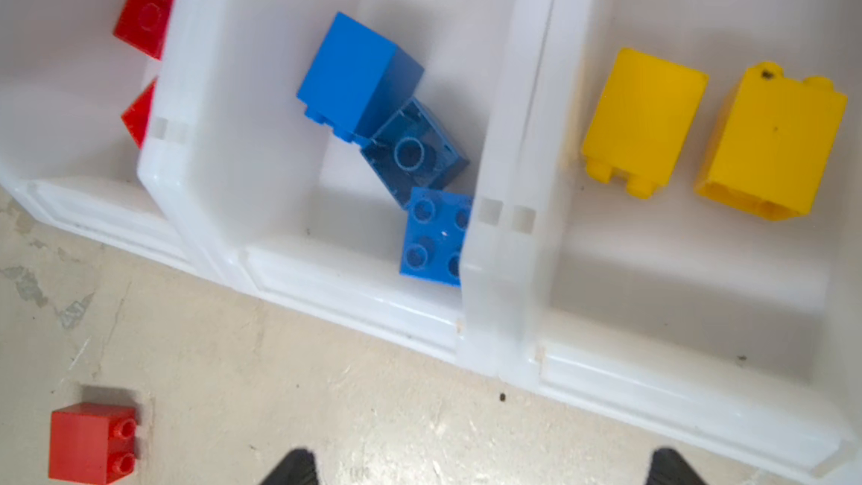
Imagine a barrier running down the right edge of the frame. Which would be nearer to it sideways, the blue lego at pixel x=438, y=215 or the yellow lego at pixel x=651, y=94? the yellow lego
Is the yellow lego at pixel x=651, y=94's pixel x-coordinate greater than half the image width? yes
If paint floods the photo upward from the bottom, does the blue lego at pixel x=438, y=215 stay clear of it longer than the yellow lego at pixel x=651, y=94? no
